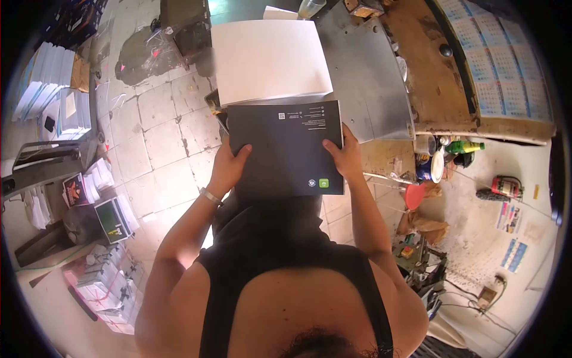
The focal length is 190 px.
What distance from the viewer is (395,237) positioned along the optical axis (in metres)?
1.662

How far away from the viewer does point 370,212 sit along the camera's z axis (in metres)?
0.384

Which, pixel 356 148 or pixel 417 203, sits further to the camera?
pixel 417 203

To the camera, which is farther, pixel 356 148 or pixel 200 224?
pixel 356 148

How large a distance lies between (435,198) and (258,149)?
1.705 m

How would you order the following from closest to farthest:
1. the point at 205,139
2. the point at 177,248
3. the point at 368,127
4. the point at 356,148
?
the point at 177,248 → the point at 356,148 → the point at 368,127 → the point at 205,139

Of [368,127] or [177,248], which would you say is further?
[368,127]

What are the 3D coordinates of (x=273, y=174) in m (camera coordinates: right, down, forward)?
(-0.019, -0.013, 0.467)

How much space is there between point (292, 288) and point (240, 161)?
29.7cm

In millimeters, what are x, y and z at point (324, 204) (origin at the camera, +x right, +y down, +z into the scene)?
(351, 204, 1442)

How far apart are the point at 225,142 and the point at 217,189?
111 millimetres

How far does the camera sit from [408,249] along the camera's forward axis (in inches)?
40.59

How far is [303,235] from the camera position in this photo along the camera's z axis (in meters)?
0.485

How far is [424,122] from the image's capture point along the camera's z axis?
37.7 cm

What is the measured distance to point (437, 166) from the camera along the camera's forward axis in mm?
427

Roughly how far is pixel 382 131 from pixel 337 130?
214 millimetres

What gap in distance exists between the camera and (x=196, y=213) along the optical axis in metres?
0.357

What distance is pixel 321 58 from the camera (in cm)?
42.5

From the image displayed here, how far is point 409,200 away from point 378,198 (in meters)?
0.389

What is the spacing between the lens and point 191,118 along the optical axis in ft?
3.481

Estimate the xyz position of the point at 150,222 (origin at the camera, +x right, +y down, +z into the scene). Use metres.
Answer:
(-0.895, 0.292, 1.003)

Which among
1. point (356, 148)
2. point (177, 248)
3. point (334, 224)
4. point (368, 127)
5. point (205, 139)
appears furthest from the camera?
point (334, 224)

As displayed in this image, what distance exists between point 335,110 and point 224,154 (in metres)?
0.291
